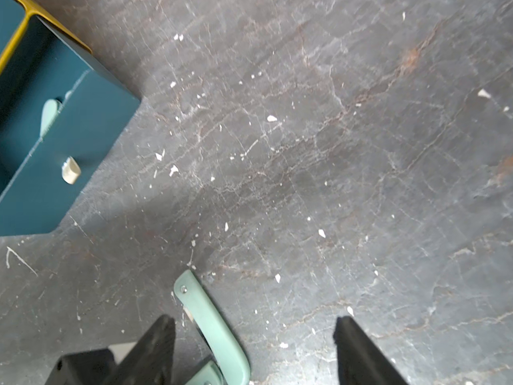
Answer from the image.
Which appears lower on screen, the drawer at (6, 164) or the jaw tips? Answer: the jaw tips
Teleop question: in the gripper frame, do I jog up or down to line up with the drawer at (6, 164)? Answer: down
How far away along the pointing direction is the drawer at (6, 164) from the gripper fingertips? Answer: roughly 251 millimeters
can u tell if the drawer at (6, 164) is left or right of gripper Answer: left
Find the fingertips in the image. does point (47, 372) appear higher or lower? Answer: lower
